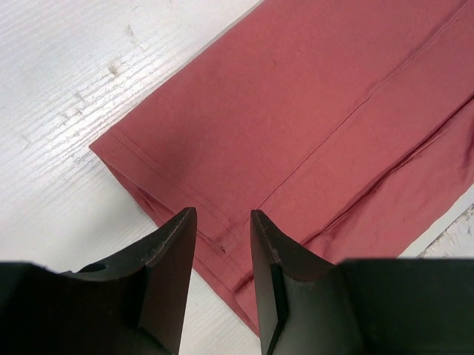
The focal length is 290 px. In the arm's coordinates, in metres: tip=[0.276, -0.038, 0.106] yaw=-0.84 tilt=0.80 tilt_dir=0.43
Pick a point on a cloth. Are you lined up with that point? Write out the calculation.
Cloth: at (323, 116)
Spot straight below the gripper: (196, 189)
Gap right in the picture ≈ 0.114 m
Gap up in the picture ≈ 0.061 m
Picture right, in the arm's axes = (cos(yaw), sin(yaw)) = (cos(-0.84), sin(-0.84)) = (0.667, -0.745)
Picture up, in the arm's axes = (-sin(yaw), cos(yaw)) = (0.745, 0.667)
Move = gap right * picture right + gap up * picture up = 0.114 * (0.667, -0.745) + 0.061 * (0.745, 0.667) = (0.121, -0.044) m
New position = tip + move = (0.276, -0.038) + (0.121, -0.044) = (0.397, -0.082) m
Length of the move = sqrt(0.121^2 + (-0.044)^2) = 0.129 m
Lined up (within 0.02 m)? 0.129 >= 0.02, so no
